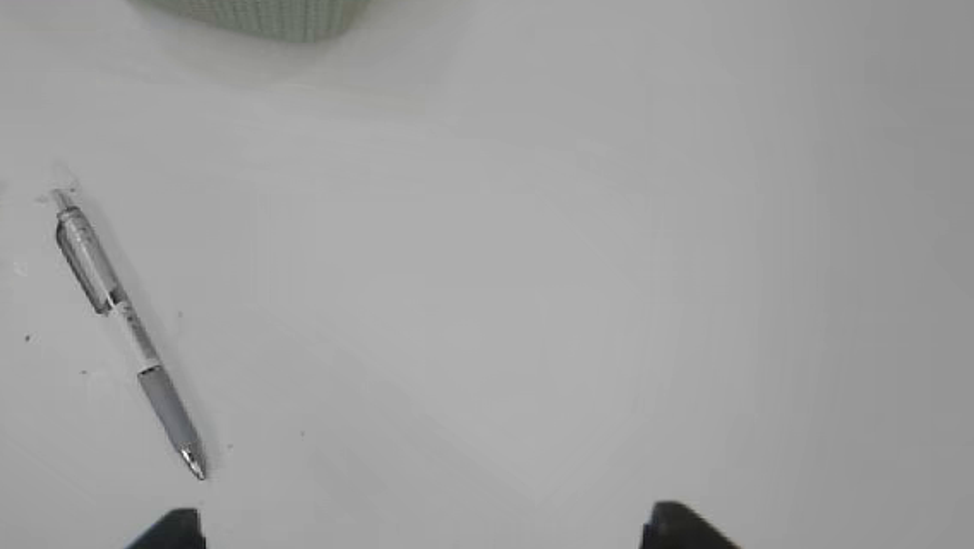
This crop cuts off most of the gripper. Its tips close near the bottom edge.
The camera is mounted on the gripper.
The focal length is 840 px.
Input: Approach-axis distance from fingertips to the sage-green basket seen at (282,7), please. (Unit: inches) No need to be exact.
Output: 12
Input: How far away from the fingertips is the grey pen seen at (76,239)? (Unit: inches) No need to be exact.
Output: 13
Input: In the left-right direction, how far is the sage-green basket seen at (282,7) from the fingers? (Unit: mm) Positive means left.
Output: +55
